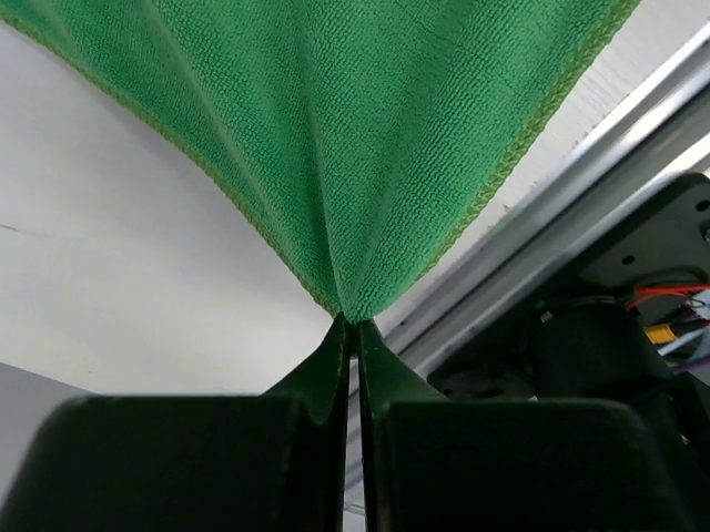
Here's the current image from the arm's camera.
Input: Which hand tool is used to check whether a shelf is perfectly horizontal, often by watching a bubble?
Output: A spirit level
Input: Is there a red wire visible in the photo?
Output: Yes, at the right side.
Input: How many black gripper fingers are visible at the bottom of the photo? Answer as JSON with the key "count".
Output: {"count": 2}
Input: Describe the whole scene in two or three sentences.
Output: A black two-fingered gripper is pinching a green towel, which fans out in folds over a white surface. A silver metal rail runs diagonally along the edge of the surface. Beyond the rail at the right is some black equipment with coloured wires.
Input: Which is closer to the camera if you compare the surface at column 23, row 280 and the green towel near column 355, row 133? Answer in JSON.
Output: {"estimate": "green towel near column 355, row 133"}
